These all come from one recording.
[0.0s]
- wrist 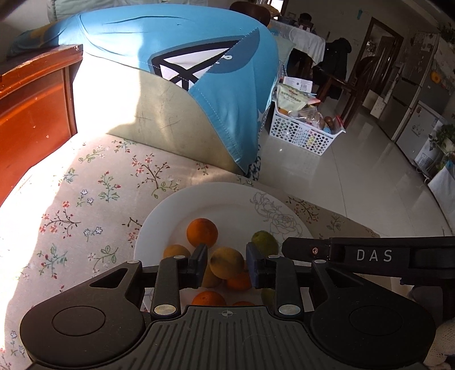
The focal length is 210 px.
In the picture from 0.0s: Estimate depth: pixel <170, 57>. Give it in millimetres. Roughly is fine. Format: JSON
{"estimate_mm": 212}

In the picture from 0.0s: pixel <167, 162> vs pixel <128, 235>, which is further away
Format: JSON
{"estimate": "pixel <167, 162>"}

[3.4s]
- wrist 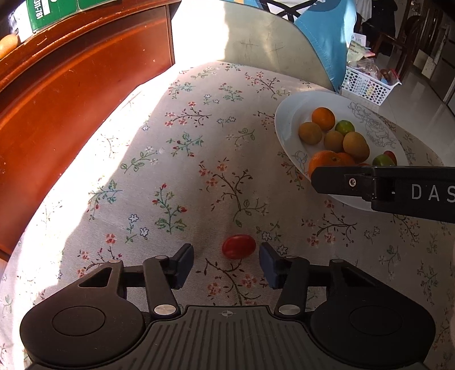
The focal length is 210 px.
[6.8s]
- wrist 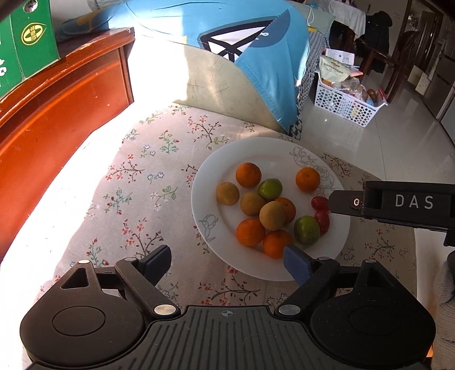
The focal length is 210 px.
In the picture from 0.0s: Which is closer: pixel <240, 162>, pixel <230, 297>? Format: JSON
{"estimate": "pixel <230, 297>"}

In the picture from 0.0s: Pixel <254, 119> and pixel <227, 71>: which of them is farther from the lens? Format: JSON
{"estimate": "pixel <254, 119>"}

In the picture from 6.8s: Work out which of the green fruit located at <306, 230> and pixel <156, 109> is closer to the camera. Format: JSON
{"estimate": "green fruit located at <306, 230>"}

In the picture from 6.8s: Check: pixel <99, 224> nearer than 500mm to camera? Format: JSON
{"estimate": true}

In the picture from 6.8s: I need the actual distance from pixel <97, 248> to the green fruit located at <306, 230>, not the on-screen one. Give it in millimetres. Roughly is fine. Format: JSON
{"estimate_mm": 241}

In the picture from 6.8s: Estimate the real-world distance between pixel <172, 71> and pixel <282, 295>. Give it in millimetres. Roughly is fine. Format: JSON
{"estimate_mm": 380}

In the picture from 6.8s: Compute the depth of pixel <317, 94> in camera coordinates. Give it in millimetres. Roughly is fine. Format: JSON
{"estimate_mm": 1010}

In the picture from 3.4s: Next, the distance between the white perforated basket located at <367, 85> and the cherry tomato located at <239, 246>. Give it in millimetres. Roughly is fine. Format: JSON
{"estimate_mm": 1245}

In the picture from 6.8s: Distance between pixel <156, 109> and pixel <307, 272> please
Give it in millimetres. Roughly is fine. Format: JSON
{"estimate_mm": 370}

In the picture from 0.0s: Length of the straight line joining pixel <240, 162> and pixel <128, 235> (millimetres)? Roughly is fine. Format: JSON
{"estimate_mm": 180}

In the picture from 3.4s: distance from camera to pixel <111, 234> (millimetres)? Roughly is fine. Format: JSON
{"estimate_mm": 176}

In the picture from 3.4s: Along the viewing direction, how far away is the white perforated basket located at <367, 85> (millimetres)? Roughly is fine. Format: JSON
{"estimate_mm": 883}

